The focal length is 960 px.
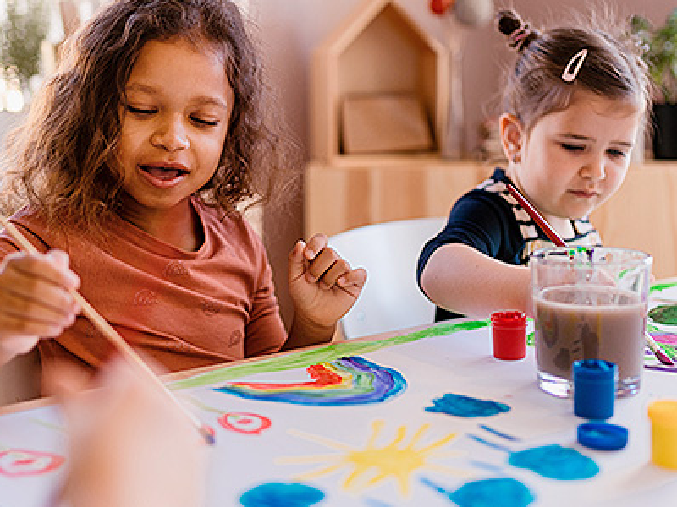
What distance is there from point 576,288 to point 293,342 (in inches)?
17.1

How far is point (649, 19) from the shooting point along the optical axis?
231 centimetres

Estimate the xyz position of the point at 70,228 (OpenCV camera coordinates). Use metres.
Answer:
(-0.31, -0.03, 1.11)

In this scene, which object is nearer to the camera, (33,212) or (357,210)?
(33,212)

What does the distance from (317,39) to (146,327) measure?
144cm

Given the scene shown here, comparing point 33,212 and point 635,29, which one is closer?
point 33,212

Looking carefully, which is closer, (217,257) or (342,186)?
(217,257)

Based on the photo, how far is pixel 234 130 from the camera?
1.29 metres

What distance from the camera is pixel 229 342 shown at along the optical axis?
120 centimetres

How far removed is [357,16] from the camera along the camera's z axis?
7.31 ft

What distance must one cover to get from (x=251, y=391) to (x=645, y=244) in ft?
4.80

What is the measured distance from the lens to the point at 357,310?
1.31m

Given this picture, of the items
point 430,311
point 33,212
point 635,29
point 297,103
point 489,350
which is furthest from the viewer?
point 297,103

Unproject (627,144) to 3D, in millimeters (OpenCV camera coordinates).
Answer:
(377, -143, 1252)

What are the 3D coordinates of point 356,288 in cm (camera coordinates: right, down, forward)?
(2, 4, 112)

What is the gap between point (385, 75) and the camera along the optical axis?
94.9 inches

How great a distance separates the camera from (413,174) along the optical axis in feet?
6.94

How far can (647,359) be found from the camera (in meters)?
0.91

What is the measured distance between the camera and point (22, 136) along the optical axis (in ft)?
4.10

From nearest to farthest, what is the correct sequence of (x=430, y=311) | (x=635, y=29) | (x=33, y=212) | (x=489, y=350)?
(x=489, y=350) < (x=33, y=212) < (x=430, y=311) < (x=635, y=29)

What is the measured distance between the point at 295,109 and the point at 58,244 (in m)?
1.36

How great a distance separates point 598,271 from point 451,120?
1533 millimetres

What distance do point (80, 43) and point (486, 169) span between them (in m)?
1.14
